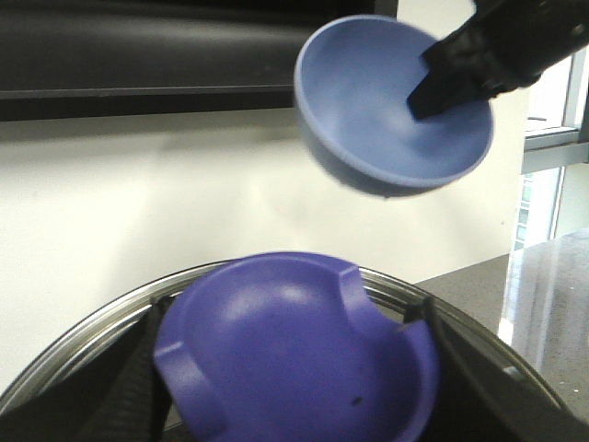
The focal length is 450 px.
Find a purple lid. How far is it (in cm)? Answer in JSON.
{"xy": [277, 350], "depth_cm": 10.2}
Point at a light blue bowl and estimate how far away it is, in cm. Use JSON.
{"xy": [361, 66], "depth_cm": 35.6}
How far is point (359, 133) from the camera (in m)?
0.354
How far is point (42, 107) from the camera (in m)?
0.348
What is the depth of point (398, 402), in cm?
9.2
